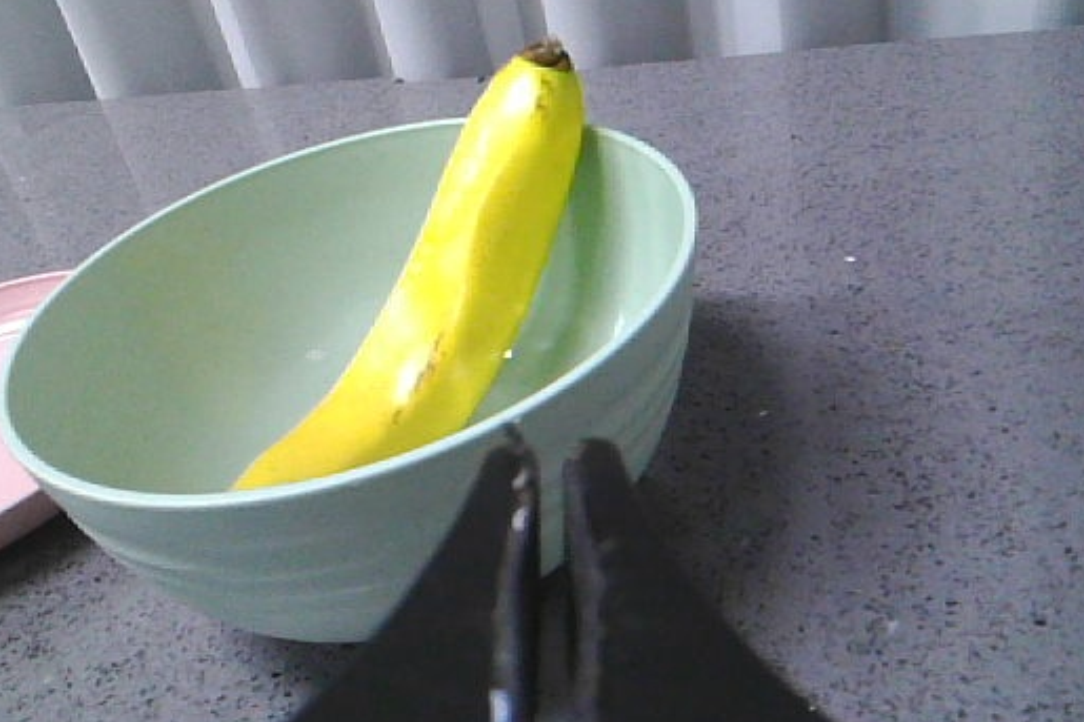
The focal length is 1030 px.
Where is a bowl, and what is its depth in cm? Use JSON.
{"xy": [194, 337], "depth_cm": 36.2}
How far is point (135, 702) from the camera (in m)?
0.294
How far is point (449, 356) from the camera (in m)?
0.322
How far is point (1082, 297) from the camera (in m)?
0.369
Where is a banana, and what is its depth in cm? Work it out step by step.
Pixel: (428, 358)
Endpoints: (403, 269), (515, 340)
Apparent span = √((515 − 403)² + (340 − 269)²) = 133 px
Real span ≈ 4.4 cm
Distance from the camera = focal length × real span ÷ apparent span = 1030 × 4.4 ÷ 133 = 34.1 cm
